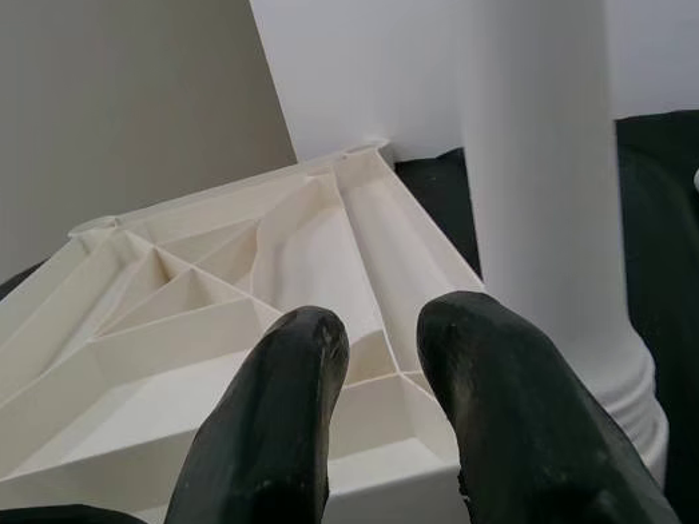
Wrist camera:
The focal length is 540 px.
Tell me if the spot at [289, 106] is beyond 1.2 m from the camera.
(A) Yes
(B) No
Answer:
(B) No
